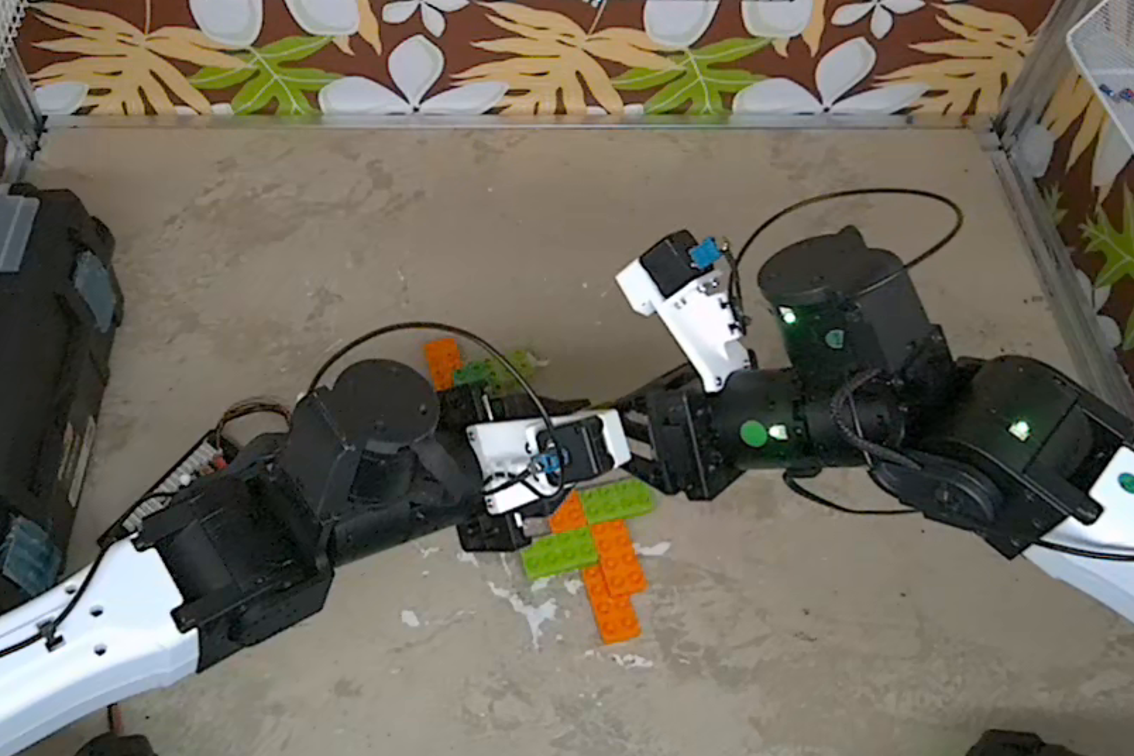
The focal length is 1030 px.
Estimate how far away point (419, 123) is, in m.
1.272
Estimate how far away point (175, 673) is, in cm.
50.3
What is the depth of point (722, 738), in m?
0.812
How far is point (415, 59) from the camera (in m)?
1.204
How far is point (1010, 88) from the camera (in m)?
1.235
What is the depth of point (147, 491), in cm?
92.4
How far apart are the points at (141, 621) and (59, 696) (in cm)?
4.5
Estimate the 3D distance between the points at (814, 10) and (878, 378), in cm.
74.8
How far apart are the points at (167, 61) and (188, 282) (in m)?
0.283
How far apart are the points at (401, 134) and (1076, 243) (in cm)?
77.7
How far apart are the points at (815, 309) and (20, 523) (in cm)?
60.5
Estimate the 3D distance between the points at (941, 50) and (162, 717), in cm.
105.6
